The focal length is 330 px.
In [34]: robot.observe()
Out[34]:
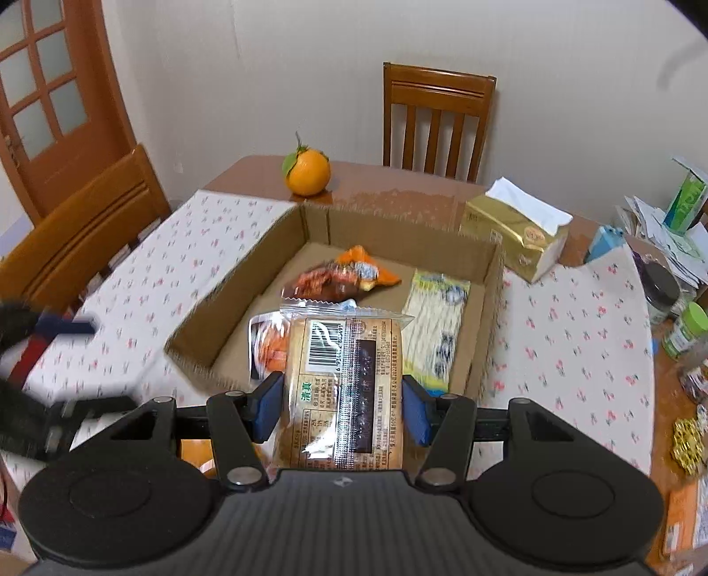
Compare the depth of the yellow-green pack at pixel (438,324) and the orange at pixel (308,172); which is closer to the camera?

the yellow-green pack

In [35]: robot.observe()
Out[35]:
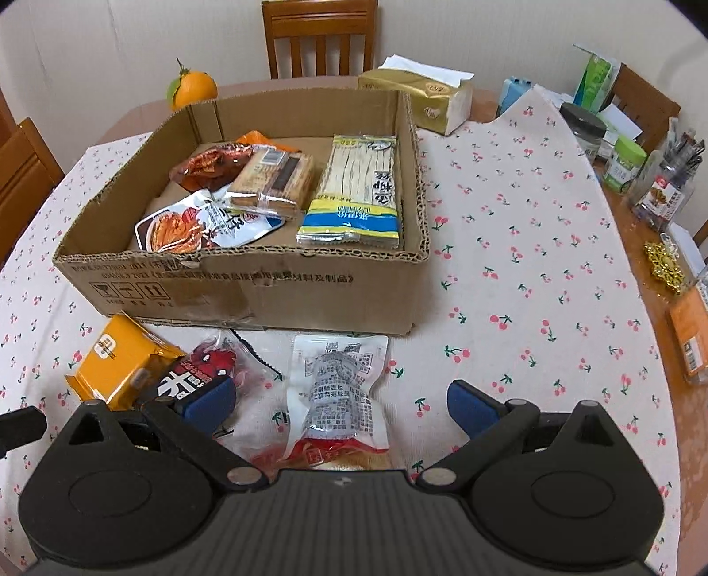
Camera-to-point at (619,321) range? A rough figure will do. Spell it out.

twenty-two centimetres

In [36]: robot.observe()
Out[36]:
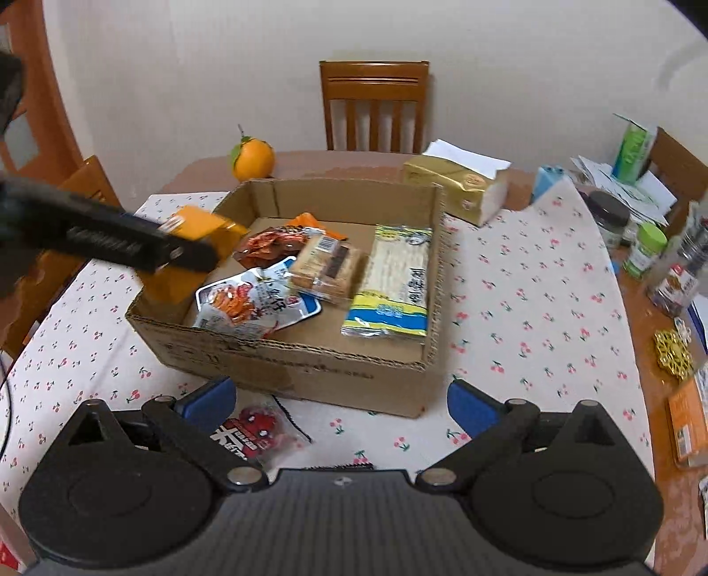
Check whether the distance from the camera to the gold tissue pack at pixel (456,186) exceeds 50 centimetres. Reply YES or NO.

NO

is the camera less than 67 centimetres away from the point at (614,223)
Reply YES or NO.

YES

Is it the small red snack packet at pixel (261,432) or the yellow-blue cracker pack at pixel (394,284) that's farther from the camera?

the yellow-blue cracker pack

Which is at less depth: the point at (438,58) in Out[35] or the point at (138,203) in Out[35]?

the point at (138,203) in Out[35]

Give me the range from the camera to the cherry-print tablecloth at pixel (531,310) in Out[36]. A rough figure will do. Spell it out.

thirty-one centimetres

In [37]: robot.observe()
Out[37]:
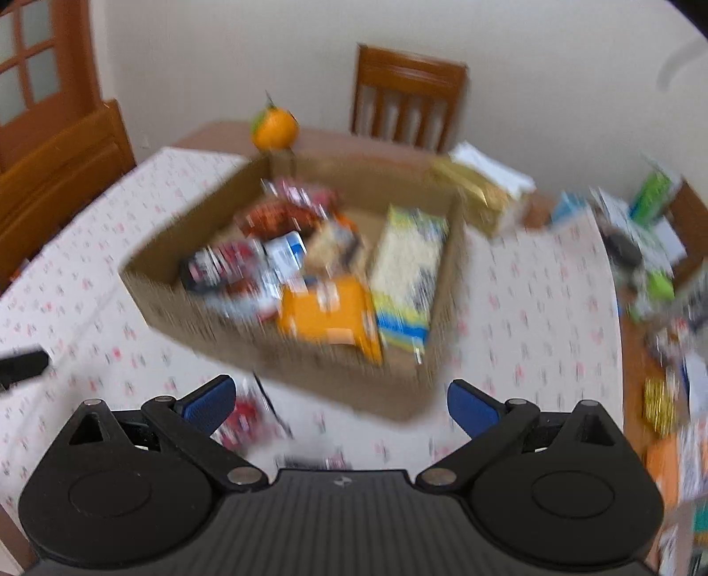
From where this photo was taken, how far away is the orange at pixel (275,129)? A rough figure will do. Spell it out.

forty-seven centimetres

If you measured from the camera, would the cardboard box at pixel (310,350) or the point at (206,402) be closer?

the point at (206,402)

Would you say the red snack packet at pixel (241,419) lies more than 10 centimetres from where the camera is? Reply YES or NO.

YES

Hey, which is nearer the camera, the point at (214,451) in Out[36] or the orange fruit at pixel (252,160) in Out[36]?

the point at (214,451) in Out[36]

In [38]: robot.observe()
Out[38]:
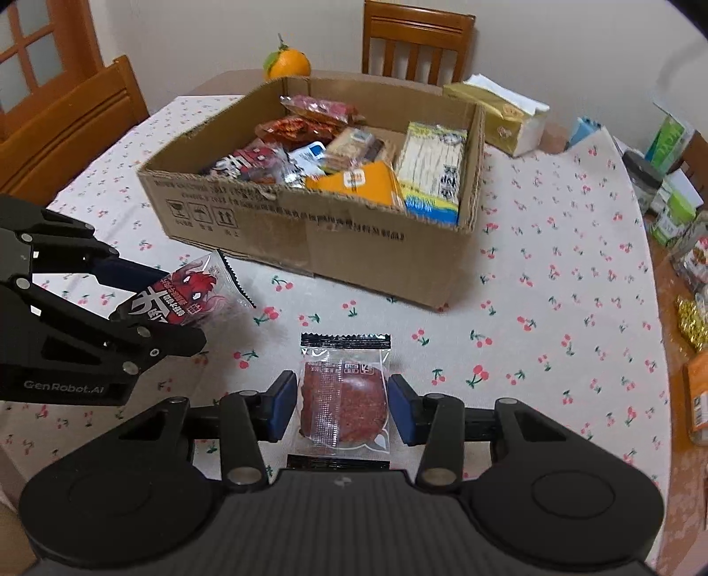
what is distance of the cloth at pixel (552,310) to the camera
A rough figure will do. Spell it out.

twenty-three centimetres

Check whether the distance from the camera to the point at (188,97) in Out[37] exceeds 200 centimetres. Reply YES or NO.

NO

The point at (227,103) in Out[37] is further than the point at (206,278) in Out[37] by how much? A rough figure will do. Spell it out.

ninety-six centimetres

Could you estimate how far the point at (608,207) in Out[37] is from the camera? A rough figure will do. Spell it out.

seventy-nine centimetres

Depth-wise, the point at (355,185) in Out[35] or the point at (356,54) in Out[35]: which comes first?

the point at (355,185) in Out[35]

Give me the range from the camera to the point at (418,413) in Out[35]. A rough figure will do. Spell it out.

nineteen centimetres

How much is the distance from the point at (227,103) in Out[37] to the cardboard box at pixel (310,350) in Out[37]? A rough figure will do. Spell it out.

one hundred forty-nine centimetres

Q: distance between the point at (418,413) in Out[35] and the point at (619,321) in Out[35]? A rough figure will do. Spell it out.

twenty-one centimetres

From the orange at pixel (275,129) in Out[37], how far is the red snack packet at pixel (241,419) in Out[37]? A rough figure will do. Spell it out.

forty-four centimetres

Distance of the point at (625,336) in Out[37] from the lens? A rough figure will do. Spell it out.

thirty-two centimetres

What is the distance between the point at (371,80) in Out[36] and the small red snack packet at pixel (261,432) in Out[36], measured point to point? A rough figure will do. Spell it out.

one hundred fourteen centimetres

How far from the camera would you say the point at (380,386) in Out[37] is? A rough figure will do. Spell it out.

twenty centimetres

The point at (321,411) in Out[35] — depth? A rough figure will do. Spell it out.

fifteen centimetres

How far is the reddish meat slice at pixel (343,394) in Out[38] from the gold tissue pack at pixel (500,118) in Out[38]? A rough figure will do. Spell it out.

thirty-nine centimetres

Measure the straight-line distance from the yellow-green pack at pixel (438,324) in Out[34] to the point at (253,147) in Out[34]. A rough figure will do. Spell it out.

one hundred forty-five centimetres

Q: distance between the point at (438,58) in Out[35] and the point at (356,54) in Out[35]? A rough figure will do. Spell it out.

thirty centimetres

